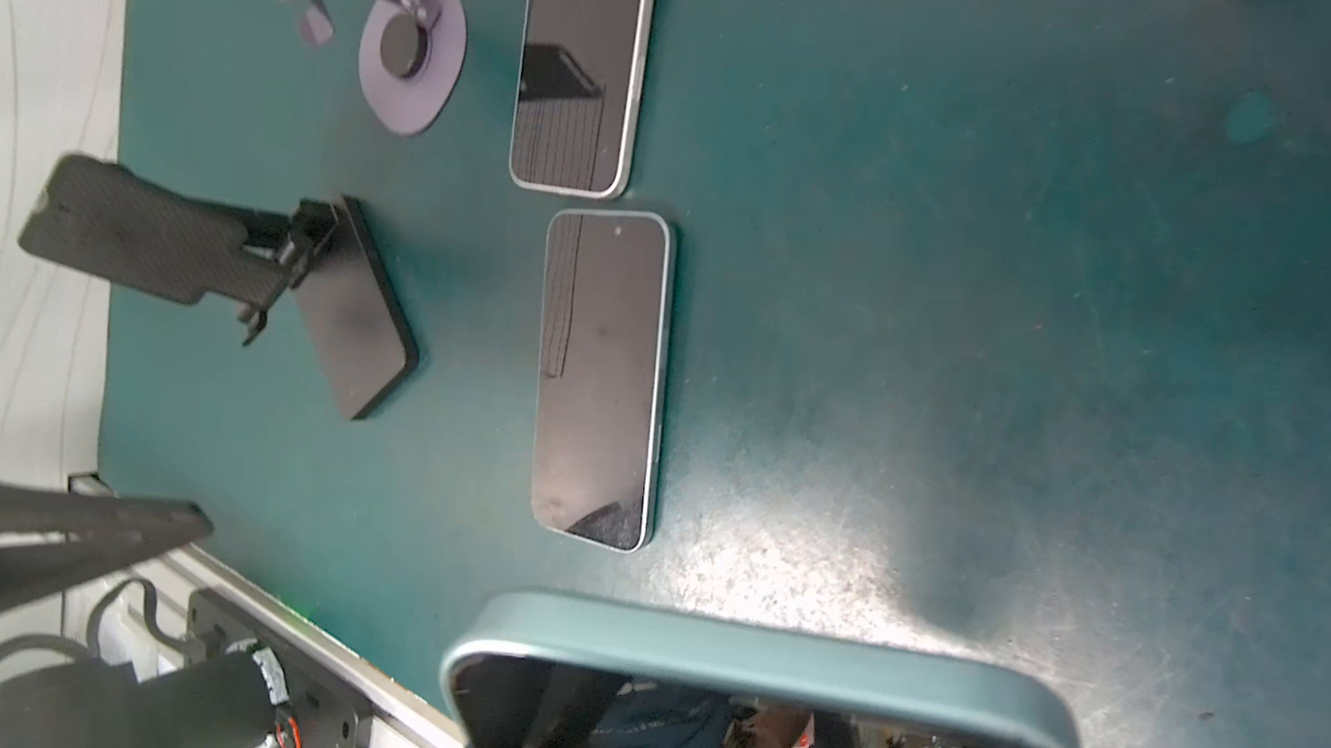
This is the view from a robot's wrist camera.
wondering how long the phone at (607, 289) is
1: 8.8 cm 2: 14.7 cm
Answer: 2: 14.7 cm
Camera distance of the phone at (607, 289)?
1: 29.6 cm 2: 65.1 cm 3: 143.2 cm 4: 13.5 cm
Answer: 1: 29.6 cm
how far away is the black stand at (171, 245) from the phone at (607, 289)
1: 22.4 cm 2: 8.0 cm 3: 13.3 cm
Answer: 1: 22.4 cm
